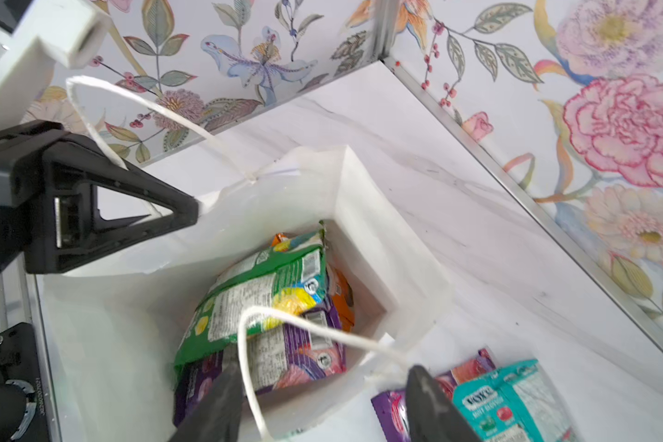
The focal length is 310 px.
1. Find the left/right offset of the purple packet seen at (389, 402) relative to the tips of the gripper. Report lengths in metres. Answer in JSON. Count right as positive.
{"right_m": 0.08}
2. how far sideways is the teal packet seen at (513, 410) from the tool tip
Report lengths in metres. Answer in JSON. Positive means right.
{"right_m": 0.21}
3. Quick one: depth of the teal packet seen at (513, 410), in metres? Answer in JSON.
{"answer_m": 0.34}
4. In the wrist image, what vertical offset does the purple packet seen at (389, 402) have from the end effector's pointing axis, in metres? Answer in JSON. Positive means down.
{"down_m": 0.27}
